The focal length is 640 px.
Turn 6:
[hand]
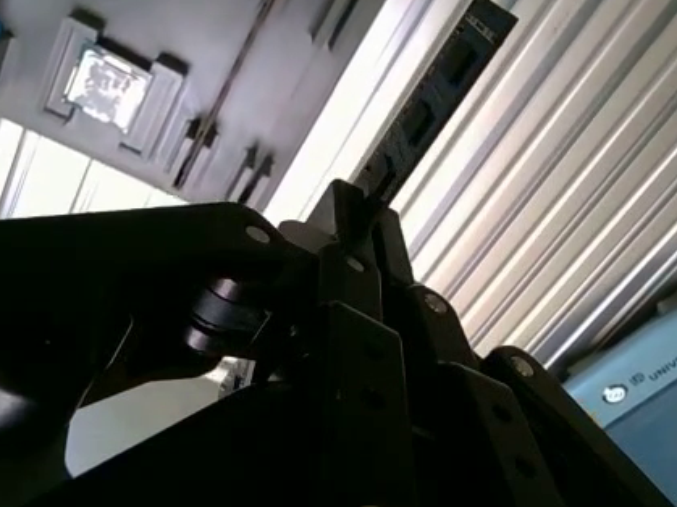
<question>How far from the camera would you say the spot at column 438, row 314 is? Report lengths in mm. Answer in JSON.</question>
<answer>{"answer_mm": 121}</answer>
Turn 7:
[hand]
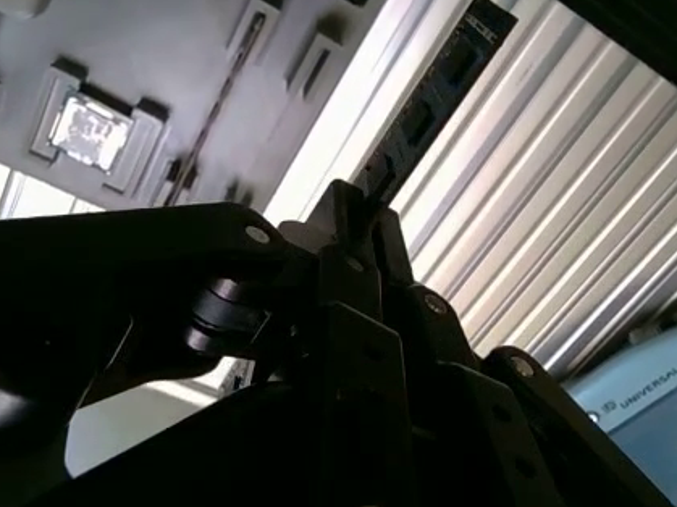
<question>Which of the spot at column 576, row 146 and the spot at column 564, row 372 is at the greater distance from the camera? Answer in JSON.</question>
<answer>{"answer": "spot at column 564, row 372"}</answer>
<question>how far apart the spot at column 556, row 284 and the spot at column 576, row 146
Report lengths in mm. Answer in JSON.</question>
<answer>{"answer_mm": 99}</answer>
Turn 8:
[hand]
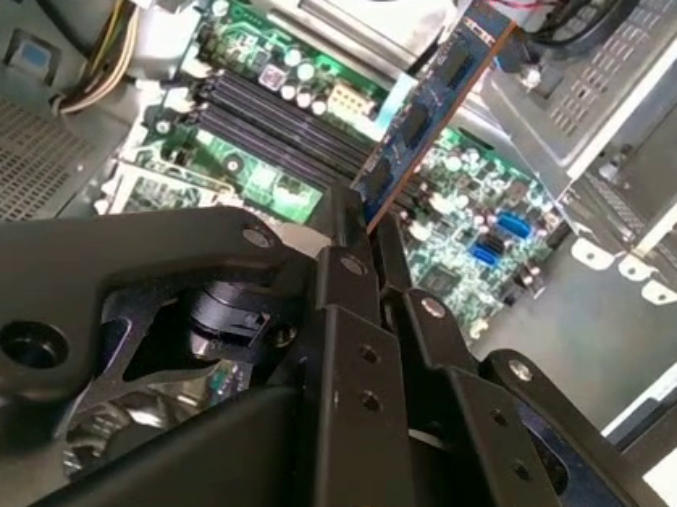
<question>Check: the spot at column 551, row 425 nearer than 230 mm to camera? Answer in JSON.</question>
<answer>{"answer": true}</answer>
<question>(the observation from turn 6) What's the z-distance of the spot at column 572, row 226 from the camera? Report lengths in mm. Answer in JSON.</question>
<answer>{"answer_mm": 406}</answer>
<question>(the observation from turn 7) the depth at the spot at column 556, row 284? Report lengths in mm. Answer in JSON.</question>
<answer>{"answer_mm": 429}</answer>
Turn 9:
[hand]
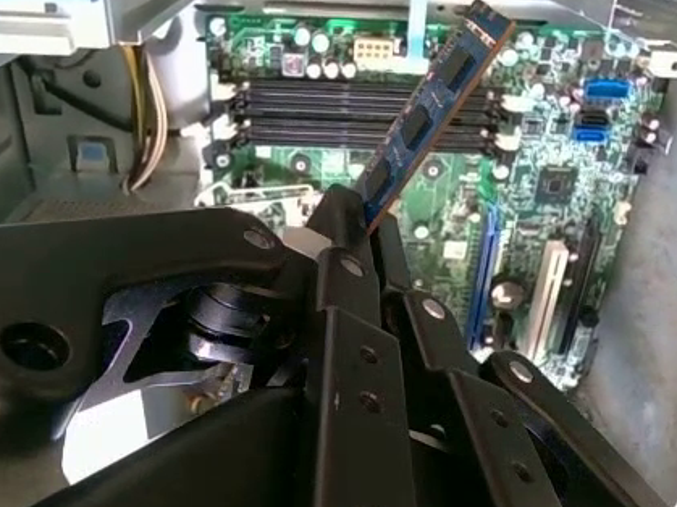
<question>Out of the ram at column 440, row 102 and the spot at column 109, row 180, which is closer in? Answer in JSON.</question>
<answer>{"answer": "ram at column 440, row 102"}</answer>
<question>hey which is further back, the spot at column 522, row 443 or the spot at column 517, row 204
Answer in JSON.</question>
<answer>{"answer": "spot at column 517, row 204"}</answer>
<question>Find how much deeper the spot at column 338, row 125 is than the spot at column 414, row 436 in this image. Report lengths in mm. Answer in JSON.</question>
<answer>{"answer_mm": 249}</answer>
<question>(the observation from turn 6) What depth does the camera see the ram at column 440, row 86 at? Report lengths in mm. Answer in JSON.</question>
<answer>{"answer_mm": 135}</answer>
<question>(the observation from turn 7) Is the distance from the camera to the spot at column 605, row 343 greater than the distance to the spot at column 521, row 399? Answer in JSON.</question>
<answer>{"answer": true}</answer>
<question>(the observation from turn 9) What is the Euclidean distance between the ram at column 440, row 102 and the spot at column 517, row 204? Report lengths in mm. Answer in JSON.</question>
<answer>{"answer_mm": 248}</answer>
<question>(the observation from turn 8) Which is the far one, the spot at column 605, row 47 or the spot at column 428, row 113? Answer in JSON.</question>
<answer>{"answer": "spot at column 605, row 47"}</answer>
